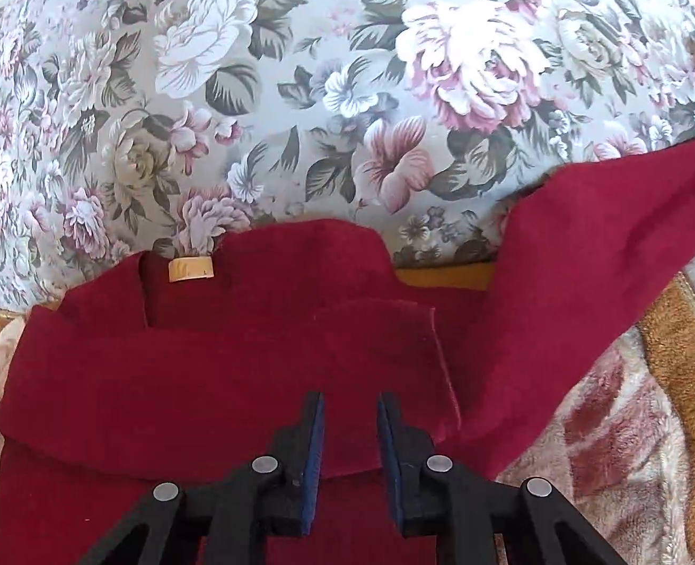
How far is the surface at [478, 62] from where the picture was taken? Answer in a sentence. The surface at [478, 62] has a depth from the camera of 19.0 cm.
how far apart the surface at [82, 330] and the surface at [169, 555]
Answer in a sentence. The vector from the surface at [82, 330] to the surface at [169, 555] has a length of 29.2 cm.
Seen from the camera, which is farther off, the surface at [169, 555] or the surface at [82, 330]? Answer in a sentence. From the camera's viewpoint, the farther of the surface at [169, 555] and the surface at [82, 330] is the surface at [82, 330].
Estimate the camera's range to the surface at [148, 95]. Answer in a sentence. The surface at [148, 95] has a depth from the camera of 21.4 cm.
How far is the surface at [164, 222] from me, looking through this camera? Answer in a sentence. Relative to the camera, the surface at [164, 222] sits at a depth of 25.2 cm.
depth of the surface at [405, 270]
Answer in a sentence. Measured from the camera, the surface at [405, 270] is 25.8 cm away.
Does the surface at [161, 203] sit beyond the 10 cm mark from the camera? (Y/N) Y.
